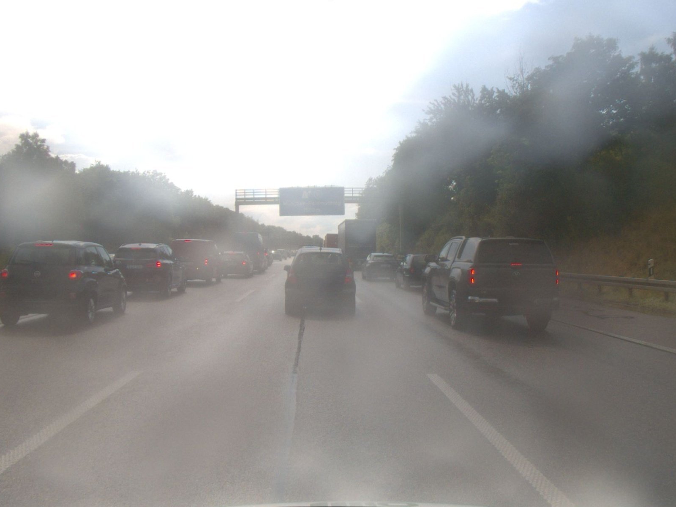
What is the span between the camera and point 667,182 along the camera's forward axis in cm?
3714

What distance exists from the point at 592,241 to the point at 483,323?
1010 inches

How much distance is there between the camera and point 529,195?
40597mm

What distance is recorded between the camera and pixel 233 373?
8521 mm

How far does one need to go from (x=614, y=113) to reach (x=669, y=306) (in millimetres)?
23813

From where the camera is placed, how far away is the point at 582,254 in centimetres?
3531

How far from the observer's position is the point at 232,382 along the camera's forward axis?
26.1 feet

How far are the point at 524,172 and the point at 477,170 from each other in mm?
18940

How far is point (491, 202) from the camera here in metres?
55.4

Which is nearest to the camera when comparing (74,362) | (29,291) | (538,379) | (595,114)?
(538,379)

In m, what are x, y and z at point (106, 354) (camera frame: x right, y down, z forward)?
(-3.41, 1.42, 9.99)

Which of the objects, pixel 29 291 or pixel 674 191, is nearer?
pixel 29 291

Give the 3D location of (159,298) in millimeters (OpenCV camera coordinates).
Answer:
(-5670, 1345, 21581)

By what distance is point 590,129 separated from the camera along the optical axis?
3898cm

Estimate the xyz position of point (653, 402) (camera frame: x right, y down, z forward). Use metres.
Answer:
(3.21, 1.45, 7.01)

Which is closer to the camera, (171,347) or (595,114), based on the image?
(171,347)

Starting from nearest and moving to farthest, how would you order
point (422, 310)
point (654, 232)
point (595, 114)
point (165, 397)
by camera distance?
point (165, 397) < point (422, 310) < point (654, 232) < point (595, 114)

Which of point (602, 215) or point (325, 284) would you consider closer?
point (325, 284)

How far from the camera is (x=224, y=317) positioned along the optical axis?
15727 millimetres

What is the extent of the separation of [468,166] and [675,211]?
26394 millimetres

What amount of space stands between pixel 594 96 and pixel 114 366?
38164 millimetres

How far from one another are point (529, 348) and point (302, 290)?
259 inches

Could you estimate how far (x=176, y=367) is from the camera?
8.94 metres
